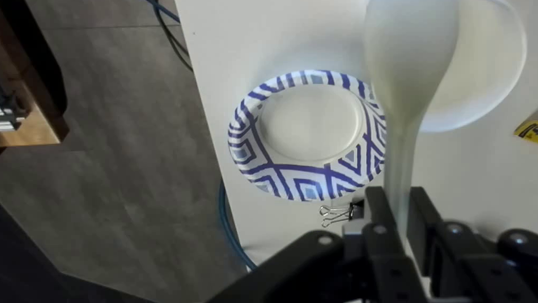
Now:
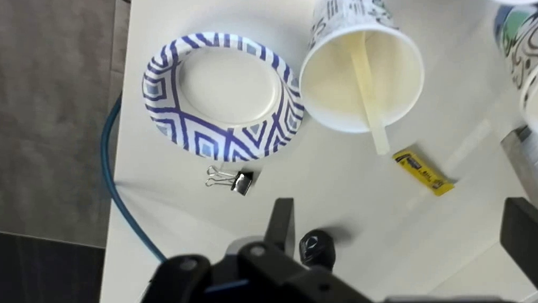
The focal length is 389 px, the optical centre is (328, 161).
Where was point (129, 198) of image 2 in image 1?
[258, 258]
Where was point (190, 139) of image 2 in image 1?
[292, 188]
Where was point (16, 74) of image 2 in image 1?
[152, 173]
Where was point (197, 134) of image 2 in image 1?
[296, 181]
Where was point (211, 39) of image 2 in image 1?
[274, 84]
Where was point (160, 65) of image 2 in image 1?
[238, 128]
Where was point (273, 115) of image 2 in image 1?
[364, 136]
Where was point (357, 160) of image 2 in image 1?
[473, 151]
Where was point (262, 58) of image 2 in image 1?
[330, 83]
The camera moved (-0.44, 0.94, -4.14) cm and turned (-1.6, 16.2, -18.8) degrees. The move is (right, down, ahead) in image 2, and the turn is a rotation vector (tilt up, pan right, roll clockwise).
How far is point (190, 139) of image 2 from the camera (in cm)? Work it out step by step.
In image 1: (292, 188)
Lens distortion: small
Corrected for the turn = (292, 188) rotated by (1.6, -16.2, 18.8) degrees = (171, 146)
Disparity in x = 171 - 190 = -19 px
Pixels from centre = 171 - 328 = -157 px
Depth = (focal length * move right - pixels from centre * move ahead) / disparity = (389 * (-0.44) - (-157) * (-4.14)) / (-19) = (-171.16 - 649.98) / (-19) = -821.14 / (-19) = 43.2 cm
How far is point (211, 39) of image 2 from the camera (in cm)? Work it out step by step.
In image 1: (274, 84)
Lens distortion: small
Corrected for the turn = (274, 84) rotated by (1.6, -16.2, 18.8) degrees = (189, 33)
Disparity in x = 189 - 211 = -22 px
Pixels from centre = 189 - 328 = -139 px
Depth = (focal length * move right - pixels from centre * move ahead) / disparity = (389 * (-0.44) - (-139) * (-4.14)) / (-22) = (-171.16 - 575.46) / (-22) = -746.62 / (-22) = 33.9 cm
